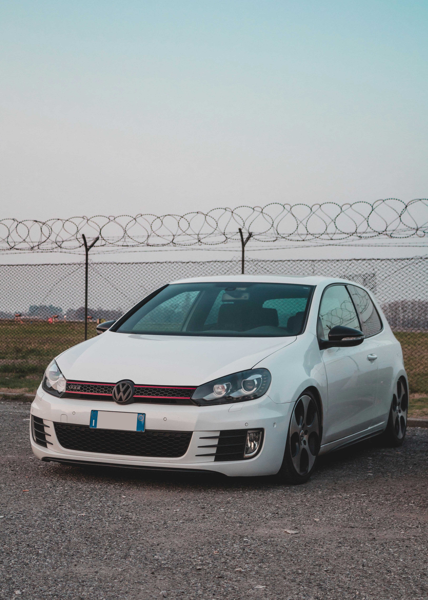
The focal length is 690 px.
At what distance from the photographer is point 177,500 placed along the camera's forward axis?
14.5ft

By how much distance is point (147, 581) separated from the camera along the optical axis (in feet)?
9.93

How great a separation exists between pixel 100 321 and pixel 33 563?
27.3 ft

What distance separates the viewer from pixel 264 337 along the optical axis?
5.29 metres

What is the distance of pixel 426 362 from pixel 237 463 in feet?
30.1

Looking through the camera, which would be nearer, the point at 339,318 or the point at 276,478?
the point at 276,478

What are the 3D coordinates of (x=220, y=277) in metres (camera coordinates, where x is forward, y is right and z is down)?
(6.43, 0.06, -0.21)

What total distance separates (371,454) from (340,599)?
12.0 ft

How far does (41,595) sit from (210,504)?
1.67 meters

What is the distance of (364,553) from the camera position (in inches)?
137

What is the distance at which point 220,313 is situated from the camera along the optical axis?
19.3 feet

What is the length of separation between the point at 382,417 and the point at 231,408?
244cm

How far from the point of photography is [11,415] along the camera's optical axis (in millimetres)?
8078

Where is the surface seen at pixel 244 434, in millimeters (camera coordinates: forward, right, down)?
(4574, 198, 888)

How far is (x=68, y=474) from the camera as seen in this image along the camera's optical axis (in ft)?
16.9

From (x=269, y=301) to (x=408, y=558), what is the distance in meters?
2.77

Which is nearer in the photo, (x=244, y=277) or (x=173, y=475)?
(x=173, y=475)

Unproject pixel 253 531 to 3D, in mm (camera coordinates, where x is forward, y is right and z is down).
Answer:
(3803, 215, 1271)

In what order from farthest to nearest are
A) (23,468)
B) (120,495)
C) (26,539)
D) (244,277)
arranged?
(244,277)
(23,468)
(120,495)
(26,539)

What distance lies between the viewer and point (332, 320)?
19.4 ft

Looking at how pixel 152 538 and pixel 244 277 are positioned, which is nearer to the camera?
pixel 152 538

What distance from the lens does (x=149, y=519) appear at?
3.98m

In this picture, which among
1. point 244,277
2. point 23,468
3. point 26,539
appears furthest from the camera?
point 244,277
